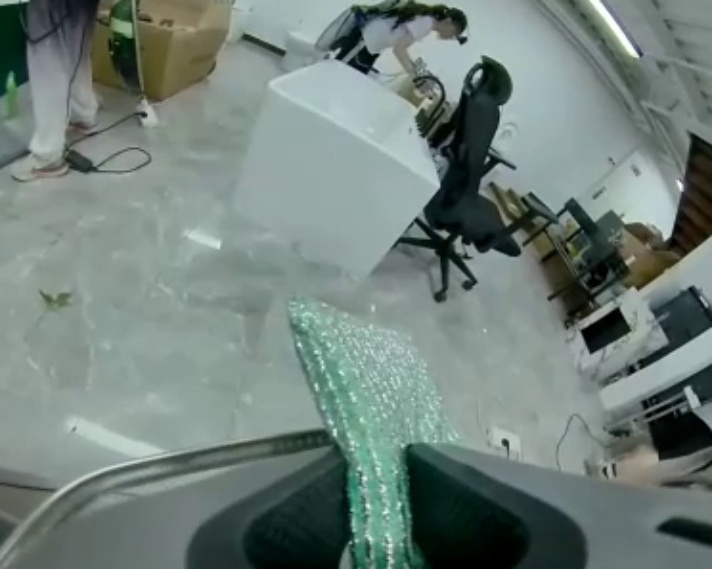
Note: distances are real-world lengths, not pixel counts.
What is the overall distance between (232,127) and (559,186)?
5.044m

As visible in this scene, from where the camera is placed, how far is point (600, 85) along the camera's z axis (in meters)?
3.052

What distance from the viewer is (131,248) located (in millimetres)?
919

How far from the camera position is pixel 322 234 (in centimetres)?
130.4

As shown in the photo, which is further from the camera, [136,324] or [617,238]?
[617,238]

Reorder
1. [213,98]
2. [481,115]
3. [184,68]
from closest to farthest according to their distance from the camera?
[481,115], [184,68], [213,98]

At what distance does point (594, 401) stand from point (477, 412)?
187.1cm

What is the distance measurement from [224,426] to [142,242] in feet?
2.405

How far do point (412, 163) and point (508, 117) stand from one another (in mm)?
3779

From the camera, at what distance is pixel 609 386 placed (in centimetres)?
216.6

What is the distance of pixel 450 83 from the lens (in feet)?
11.283

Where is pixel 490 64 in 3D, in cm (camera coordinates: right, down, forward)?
(54.7, -94.3, 98.9)

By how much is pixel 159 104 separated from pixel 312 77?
108.1 cm

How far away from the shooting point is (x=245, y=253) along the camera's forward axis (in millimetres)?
1174

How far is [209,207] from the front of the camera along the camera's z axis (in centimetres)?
122.4

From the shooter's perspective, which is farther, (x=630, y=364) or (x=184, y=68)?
(x=630, y=364)

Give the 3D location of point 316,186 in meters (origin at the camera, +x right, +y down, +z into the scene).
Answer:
(-0.162, -0.399, 1.155)

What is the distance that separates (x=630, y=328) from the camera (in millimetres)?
2024

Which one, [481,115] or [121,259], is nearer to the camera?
[121,259]

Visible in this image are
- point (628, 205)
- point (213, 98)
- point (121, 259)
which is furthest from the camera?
point (628, 205)

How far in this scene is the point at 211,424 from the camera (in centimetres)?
73.8

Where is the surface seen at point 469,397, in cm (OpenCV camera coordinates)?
(57.6, 57.3, 132.9)

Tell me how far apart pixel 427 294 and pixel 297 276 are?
2.615 feet
